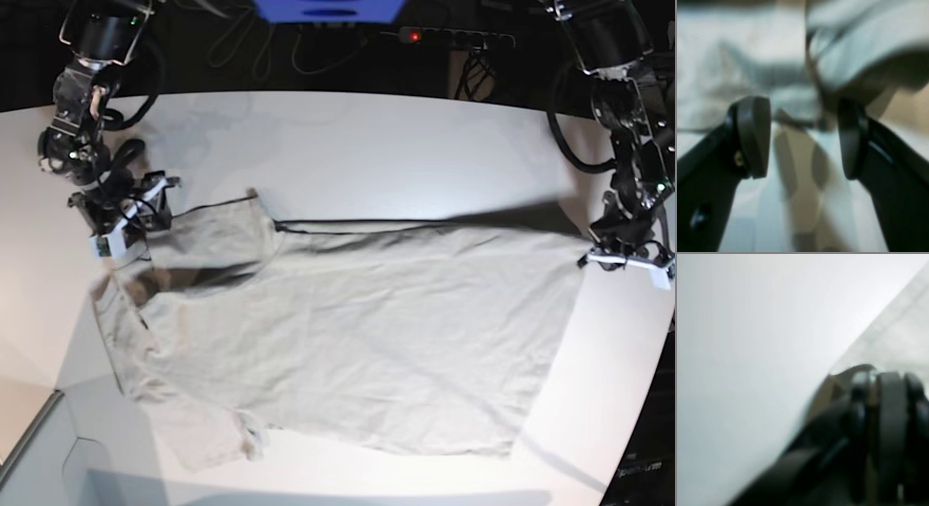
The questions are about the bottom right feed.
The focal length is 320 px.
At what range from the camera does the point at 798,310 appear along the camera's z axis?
0.213 meters

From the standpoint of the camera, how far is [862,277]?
0.219 meters

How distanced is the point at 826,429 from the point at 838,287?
5.88 inches

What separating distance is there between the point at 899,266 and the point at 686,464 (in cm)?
18.5

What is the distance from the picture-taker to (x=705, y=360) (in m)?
0.206

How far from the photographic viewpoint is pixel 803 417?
196 mm

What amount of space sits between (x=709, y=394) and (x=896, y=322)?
4.95 inches

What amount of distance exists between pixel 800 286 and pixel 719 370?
74 mm

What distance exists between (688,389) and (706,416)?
19 millimetres

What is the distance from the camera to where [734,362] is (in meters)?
0.205

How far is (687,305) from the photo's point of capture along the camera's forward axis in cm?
21.4

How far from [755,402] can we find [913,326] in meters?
0.115

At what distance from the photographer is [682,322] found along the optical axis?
0.212 meters

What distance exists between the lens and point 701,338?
0.209 metres

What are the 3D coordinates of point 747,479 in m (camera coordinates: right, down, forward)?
(-0.030, 0.057, 0.188)

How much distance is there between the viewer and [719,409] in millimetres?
198

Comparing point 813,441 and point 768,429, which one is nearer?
point 813,441

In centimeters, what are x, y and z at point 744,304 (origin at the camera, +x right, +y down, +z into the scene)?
(-3.4, -4.6, 21.5)

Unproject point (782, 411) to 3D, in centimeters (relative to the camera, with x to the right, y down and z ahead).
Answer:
(-1.1, 1.9, 19.7)
